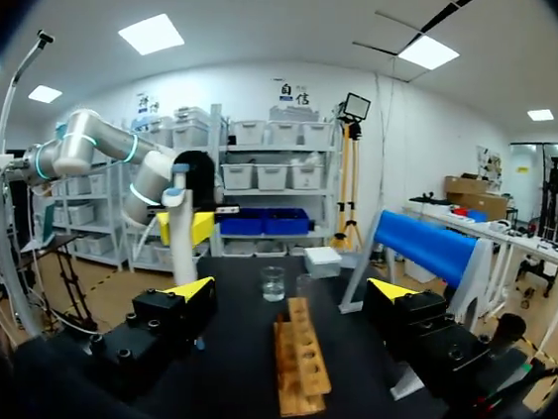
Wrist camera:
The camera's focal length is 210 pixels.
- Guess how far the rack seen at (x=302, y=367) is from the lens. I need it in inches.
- ~9.0 inches
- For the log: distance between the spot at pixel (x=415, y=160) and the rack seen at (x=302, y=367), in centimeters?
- ~314.6 centimeters
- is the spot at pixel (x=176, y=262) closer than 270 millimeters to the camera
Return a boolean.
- true
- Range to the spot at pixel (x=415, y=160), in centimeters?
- ~251.5 centimeters
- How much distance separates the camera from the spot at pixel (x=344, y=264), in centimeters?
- ~68.9 centimeters
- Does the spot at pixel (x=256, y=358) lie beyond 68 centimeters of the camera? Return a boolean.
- false
